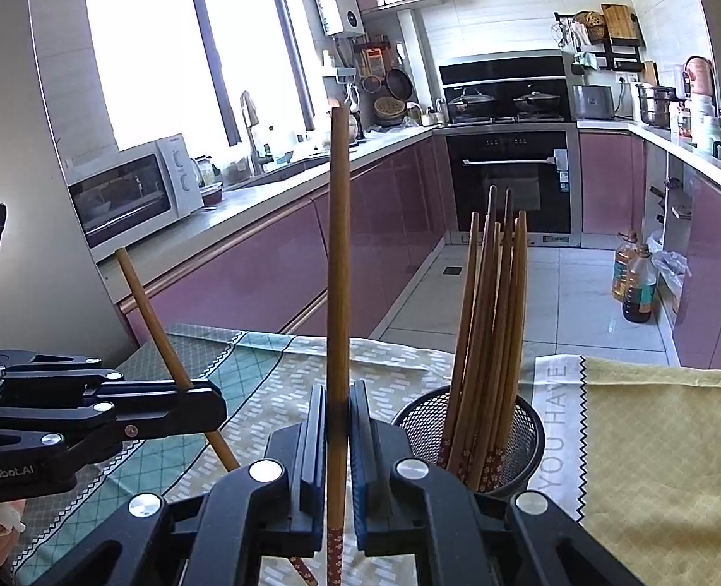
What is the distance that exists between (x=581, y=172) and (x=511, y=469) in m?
2.276

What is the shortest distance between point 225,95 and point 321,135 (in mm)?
602

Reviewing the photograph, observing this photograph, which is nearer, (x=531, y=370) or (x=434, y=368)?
(x=531, y=370)

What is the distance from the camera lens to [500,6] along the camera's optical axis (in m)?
2.037

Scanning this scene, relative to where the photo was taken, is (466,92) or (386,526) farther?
(466,92)

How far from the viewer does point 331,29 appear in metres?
2.092

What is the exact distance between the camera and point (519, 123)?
199.2cm

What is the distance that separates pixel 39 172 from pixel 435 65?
2751 millimetres

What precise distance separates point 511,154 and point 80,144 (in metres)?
2.173

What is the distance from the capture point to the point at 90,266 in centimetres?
51.9

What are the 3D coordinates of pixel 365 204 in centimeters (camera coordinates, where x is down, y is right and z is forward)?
(-35.7, 2.4, 155.1)

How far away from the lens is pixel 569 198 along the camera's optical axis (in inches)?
80.97

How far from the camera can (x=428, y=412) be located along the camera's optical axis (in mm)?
234

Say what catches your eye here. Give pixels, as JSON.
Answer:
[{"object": "window", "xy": [199, 54]}]

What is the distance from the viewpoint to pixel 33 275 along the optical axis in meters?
0.427

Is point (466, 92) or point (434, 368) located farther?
point (466, 92)

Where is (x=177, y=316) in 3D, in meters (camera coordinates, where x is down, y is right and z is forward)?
(0.049, -0.397, 0.776)

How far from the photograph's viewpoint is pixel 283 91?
6.962 ft
